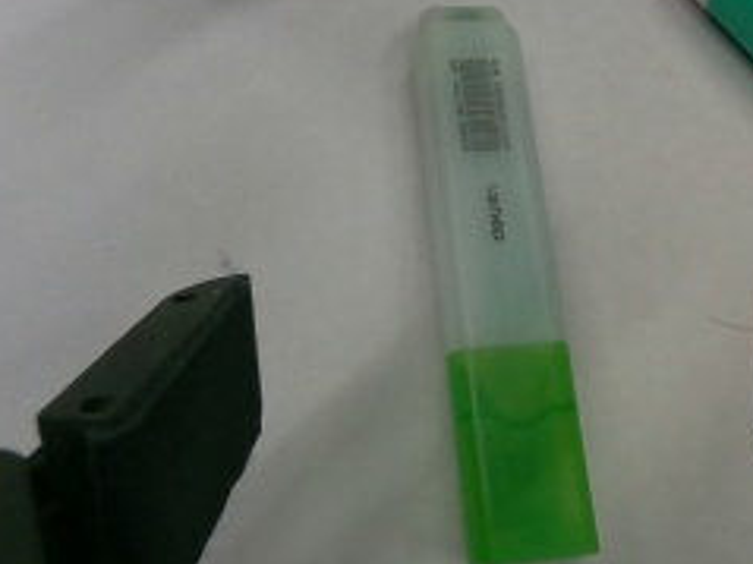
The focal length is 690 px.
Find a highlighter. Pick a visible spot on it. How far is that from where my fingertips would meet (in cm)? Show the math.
Where the fingertips would meet: at (514, 310), depth ≈ 11.4 cm
Highlighter: at (508, 363), depth ≈ 13.1 cm
Forward = object depth - fingertip depth = 13.1 - 11.4 = 1.7 cm
Right of the fingertips ≈ 0.0 cm
Down from the fingertips ≈ 1.1 cm
Total distance = √(forward² + right² + down²) = √(1.7² + 0.0² + 1.1²) = 2.0 cm
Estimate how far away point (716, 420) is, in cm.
14.8
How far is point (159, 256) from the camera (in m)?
0.146
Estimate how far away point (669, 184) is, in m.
0.165
